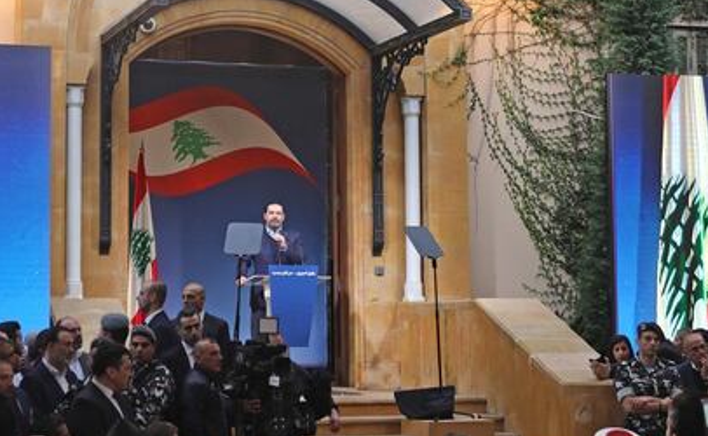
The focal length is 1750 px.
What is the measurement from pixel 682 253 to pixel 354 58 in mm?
3826

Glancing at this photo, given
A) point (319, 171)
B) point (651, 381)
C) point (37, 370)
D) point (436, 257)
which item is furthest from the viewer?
point (319, 171)

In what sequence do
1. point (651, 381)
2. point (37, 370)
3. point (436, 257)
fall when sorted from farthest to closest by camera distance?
1. point (436, 257)
2. point (651, 381)
3. point (37, 370)

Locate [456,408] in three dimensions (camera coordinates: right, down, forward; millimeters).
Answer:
(942, 1767, 16220)

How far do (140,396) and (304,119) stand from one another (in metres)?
11.7

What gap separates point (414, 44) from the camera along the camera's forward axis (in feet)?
55.6

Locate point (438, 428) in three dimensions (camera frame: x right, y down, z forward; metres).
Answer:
(0.70, 1.75, 14.61)

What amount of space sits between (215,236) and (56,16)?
20.2 feet

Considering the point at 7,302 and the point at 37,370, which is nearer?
the point at 37,370

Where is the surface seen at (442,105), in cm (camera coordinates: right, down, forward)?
(89, -114, 1786)

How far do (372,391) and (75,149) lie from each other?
145 inches

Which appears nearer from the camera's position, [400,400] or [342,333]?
[400,400]

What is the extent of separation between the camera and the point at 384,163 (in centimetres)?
1774

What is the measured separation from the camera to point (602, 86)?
17567 millimetres

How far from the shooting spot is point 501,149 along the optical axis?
17929 mm

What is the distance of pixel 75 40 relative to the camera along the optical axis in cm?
1652

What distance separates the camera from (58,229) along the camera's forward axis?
1619 cm

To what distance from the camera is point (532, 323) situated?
16.0 meters

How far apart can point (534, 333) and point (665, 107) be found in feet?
9.09

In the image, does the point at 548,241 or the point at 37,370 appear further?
the point at 548,241

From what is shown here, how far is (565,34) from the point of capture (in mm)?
18076

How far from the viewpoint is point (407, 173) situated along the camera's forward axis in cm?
1769

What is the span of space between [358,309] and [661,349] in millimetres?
4136
